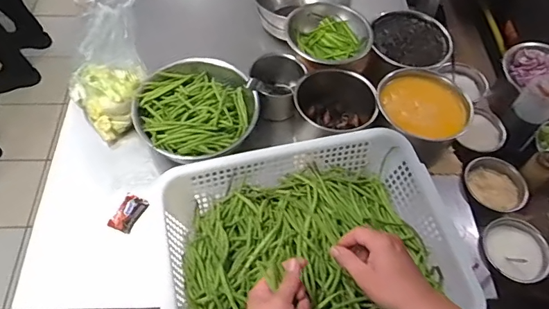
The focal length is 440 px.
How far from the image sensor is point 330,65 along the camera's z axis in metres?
0.848

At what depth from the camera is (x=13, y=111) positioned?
1.957m

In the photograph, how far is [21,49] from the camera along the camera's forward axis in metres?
1.957

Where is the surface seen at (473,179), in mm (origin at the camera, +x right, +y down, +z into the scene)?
(394, 50, 868)

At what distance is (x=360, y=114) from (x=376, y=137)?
14.8 cm

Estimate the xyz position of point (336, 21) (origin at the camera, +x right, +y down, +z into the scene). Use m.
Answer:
(0.128, -0.274, 0.905)

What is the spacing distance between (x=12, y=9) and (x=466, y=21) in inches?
85.65

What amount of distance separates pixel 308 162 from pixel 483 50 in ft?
6.233

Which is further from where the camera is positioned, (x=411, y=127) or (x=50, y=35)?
(x=50, y=35)

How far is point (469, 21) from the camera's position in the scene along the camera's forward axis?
2.268m

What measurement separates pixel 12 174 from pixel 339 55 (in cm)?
154.6

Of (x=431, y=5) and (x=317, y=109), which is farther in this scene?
(x=431, y=5)

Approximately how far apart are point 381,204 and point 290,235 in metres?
0.179

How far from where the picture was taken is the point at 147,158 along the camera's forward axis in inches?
33.21

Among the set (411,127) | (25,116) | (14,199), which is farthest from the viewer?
(25,116)

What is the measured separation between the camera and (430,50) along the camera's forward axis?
35.34 inches

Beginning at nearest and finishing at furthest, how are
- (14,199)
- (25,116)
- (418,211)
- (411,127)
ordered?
(418,211)
(411,127)
(14,199)
(25,116)

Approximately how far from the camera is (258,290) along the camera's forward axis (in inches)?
22.24

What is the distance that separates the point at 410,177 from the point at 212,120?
35.8 cm

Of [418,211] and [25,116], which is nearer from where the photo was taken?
[418,211]

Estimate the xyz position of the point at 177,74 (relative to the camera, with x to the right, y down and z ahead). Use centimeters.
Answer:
(-19.5, -16.0, 87.7)

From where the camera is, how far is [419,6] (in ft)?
6.945

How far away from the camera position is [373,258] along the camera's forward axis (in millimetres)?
543
